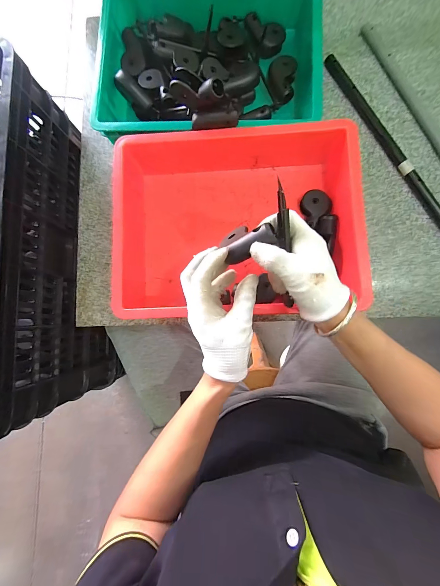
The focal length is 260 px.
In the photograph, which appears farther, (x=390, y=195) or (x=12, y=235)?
(x=390, y=195)

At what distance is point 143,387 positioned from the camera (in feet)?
1.657

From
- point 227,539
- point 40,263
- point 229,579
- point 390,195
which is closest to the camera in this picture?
point 229,579

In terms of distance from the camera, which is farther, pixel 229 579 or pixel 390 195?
pixel 390 195

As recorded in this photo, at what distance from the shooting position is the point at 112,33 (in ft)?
1.362

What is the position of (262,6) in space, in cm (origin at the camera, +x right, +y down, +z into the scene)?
(7.2, -48.6, 44.7)

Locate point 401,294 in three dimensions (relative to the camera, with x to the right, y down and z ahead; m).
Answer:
(0.285, 0.003, 0.415)

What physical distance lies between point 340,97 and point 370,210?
206mm

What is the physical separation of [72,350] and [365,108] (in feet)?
2.160

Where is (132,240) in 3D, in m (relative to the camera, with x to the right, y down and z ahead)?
(-0.131, -0.078, 0.393)

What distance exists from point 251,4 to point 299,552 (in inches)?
28.38

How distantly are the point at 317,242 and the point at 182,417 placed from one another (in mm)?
250

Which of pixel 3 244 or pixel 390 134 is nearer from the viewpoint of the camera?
pixel 3 244

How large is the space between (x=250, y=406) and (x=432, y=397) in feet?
0.899

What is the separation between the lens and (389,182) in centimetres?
43.6

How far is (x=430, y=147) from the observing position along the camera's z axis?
0.434 m

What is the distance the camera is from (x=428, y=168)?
432 mm

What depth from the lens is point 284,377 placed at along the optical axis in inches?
21.27

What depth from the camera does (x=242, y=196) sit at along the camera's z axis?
17.87 inches

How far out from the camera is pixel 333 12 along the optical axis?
47.2cm

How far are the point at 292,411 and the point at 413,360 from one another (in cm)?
24.1

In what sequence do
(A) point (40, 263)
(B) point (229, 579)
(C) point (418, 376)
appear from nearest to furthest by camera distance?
(B) point (229, 579), (C) point (418, 376), (A) point (40, 263)

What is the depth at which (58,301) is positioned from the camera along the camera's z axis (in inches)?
17.02
